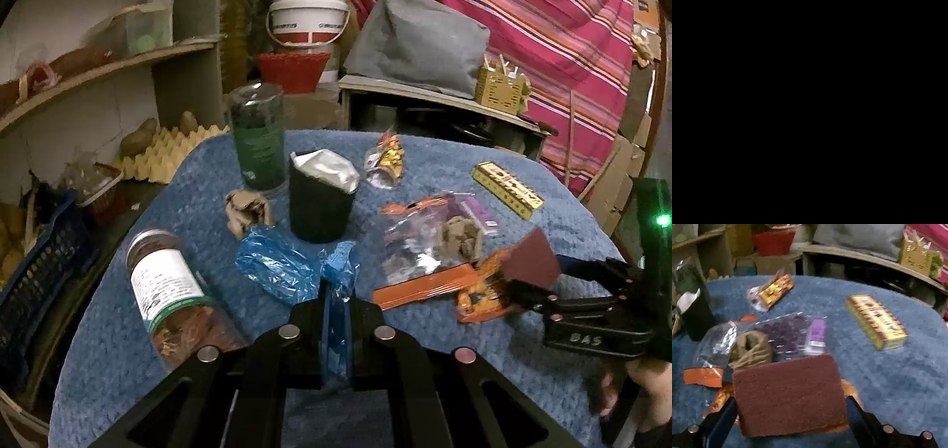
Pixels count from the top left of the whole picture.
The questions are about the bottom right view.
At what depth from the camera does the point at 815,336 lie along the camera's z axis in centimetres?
20.7

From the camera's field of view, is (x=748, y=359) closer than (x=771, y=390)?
No

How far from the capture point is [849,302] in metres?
0.271

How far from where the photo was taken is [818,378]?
0.113 meters

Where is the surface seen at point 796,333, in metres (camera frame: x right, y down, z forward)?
(-0.019, -0.003, 0.214)

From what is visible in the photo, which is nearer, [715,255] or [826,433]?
[826,433]

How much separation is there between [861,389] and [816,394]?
0.070 metres

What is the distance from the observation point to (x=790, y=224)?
715 millimetres

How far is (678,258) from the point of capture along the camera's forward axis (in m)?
0.540

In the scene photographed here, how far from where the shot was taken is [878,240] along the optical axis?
57.4cm

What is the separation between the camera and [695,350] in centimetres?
19.1

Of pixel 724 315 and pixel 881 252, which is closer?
pixel 724 315

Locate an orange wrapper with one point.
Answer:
[702, 377]

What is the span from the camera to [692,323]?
181 mm

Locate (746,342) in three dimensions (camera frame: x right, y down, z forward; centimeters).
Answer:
(-6.7, 0.6, 15.4)

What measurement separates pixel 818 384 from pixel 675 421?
0.164 m

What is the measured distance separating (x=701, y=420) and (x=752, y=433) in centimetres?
7.3

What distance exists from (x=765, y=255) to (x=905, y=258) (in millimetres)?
667
